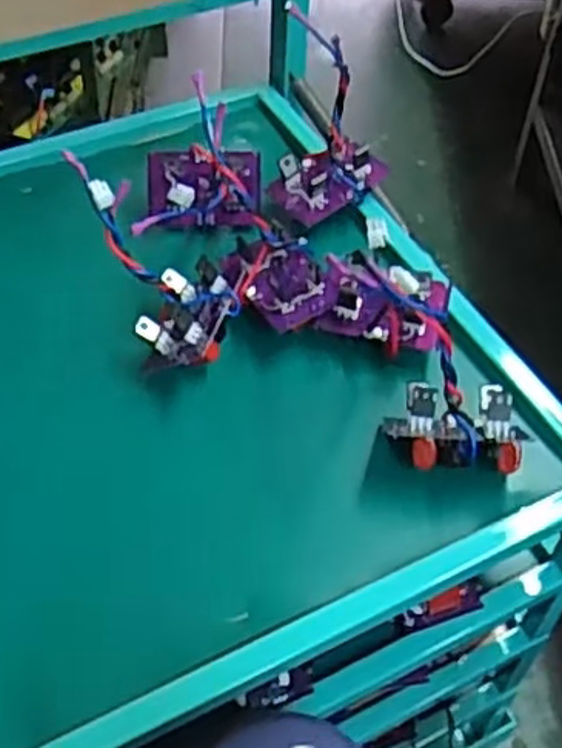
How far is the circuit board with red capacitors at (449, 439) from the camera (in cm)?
65.9
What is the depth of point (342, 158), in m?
0.764
